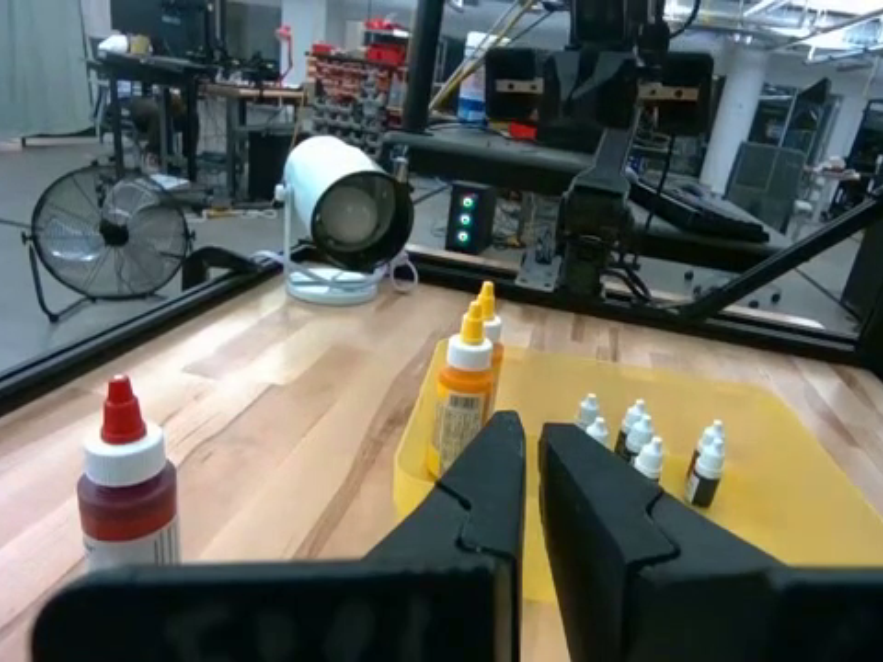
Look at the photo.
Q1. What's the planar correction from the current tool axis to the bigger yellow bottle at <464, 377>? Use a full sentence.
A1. In the tool frame, pointing the fingers straight at the bigger yellow bottle at <464, 377> calls for a shift of 23 millimetres to the left and 91 millimetres down.

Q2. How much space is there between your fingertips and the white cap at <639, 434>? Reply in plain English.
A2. Distance from the fingertips to the white cap at <639, 434>: 312 millimetres.

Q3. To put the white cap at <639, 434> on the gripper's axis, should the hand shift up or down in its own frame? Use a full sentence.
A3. In the gripper's frame, pointing straight at the white cap at <639, 434> requires the gripper to move down.

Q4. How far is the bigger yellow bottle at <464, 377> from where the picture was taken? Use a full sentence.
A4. The z-distance from the camera to the bigger yellow bottle at <464, 377> is 361 millimetres.

